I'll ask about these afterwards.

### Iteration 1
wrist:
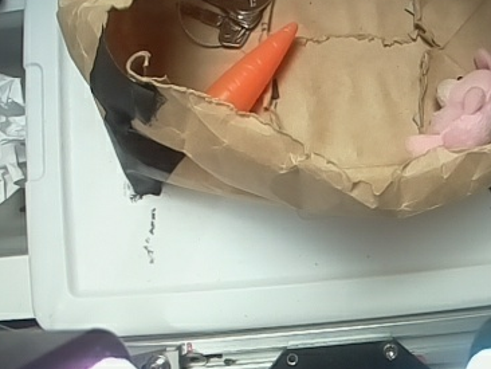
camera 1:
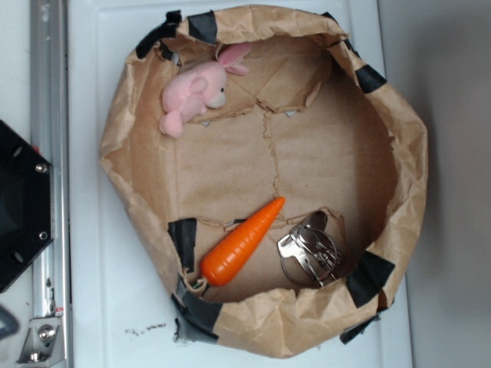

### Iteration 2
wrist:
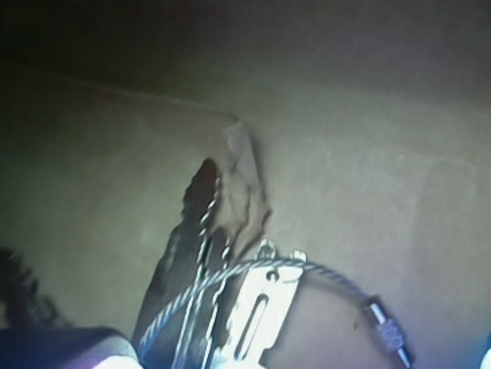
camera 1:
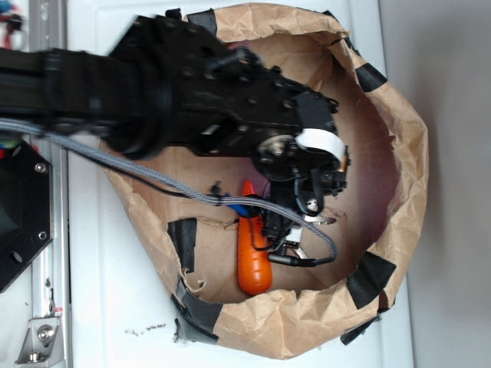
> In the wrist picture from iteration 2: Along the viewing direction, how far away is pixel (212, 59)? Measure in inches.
3.7
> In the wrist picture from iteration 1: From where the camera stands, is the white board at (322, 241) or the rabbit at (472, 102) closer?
rabbit
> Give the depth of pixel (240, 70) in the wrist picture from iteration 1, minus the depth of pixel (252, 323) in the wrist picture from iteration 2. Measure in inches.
7.9
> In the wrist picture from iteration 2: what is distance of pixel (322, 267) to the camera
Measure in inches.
3.2
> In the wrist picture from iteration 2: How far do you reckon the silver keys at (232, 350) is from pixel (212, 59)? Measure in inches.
2.3
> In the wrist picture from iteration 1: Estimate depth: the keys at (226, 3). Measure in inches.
12.2
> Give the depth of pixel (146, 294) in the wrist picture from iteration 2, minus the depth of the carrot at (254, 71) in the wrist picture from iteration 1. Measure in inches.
-7.7
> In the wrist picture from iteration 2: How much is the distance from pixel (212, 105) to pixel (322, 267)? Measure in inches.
1.6
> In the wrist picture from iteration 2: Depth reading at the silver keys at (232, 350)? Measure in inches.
3.1
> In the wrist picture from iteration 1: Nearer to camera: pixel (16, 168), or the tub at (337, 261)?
tub at (337, 261)
